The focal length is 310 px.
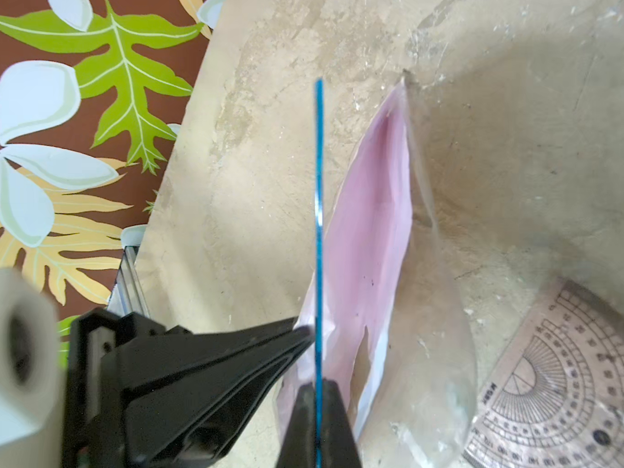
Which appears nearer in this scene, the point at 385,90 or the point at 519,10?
the point at 519,10

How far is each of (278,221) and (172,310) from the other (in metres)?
0.232

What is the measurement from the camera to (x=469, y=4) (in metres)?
0.182

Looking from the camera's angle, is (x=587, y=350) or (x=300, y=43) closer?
(x=587, y=350)

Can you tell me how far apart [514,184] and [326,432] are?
5.81 inches

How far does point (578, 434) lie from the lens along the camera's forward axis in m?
0.132

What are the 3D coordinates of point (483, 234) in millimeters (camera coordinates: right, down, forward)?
(92, 0, 165)

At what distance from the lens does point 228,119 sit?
0.369m

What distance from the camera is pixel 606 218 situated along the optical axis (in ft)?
0.435

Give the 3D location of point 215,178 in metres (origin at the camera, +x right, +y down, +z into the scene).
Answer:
(-0.118, -0.064, 0.375)

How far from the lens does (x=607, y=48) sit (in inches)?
5.42

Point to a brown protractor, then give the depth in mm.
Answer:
(563, 394), 137 mm

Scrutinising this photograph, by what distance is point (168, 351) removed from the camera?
0.437ft

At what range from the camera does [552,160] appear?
147 mm

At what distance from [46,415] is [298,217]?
201 millimetres

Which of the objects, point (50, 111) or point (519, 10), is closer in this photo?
point (519, 10)

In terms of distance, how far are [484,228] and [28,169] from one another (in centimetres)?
56.6

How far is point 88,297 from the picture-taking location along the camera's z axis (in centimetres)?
57.7
